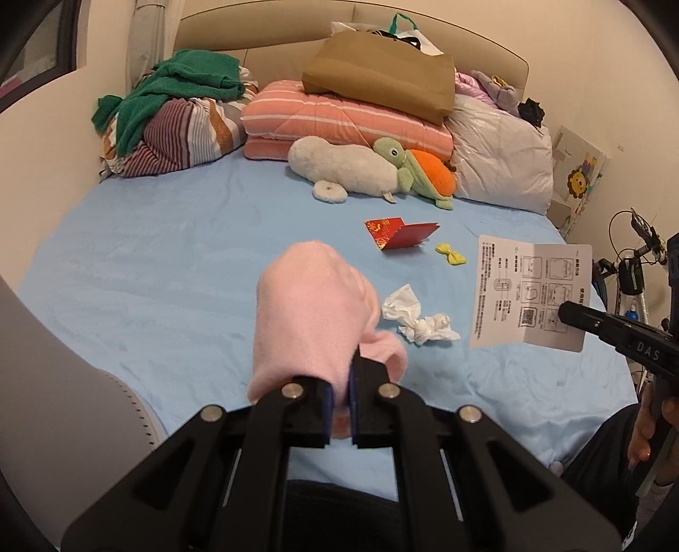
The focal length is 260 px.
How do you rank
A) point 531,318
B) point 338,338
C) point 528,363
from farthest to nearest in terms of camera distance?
1. point 528,363
2. point 531,318
3. point 338,338

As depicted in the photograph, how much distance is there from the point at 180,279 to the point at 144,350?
0.454 feet

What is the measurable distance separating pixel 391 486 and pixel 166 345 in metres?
0.35

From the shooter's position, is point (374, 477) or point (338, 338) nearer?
point (338, 338)

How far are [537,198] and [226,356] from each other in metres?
0.99

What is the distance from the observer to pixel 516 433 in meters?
0.27

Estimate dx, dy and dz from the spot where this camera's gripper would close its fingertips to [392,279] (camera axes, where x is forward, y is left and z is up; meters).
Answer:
(0.311, -0.088, 0.028)

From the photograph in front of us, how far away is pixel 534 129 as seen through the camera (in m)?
0.56

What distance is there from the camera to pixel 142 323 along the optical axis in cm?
31.6

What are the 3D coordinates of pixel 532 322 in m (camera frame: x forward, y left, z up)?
(0.181, -0.167, -0.041)

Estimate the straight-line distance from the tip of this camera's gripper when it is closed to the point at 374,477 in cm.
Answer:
22.5

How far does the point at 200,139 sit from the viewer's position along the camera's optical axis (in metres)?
0.59

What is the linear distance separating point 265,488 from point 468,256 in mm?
565

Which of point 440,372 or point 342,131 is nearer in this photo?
point 440,372

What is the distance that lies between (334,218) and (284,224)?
10.5 centimetres

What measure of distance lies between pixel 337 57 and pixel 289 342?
31.39 inches

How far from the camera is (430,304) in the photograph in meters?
0.41

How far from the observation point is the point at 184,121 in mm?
526

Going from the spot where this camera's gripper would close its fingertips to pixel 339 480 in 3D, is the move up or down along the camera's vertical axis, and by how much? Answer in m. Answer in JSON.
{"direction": "down", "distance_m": 0.195}

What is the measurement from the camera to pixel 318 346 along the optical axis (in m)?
0.09

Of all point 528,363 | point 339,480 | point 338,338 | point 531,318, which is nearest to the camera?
point 338,338

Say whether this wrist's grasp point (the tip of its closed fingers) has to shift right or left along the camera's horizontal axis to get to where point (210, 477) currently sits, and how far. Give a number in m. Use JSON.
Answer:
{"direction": "left", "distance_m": 0.033}

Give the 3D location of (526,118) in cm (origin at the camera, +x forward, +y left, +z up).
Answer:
(57.6, -60.9, 51.8)

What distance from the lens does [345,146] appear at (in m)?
0.59

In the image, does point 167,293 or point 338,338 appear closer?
point 338,338

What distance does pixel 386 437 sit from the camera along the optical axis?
6.5cm

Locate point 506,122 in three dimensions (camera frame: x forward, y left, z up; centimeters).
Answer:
(56.0, -49.1, 45.4)
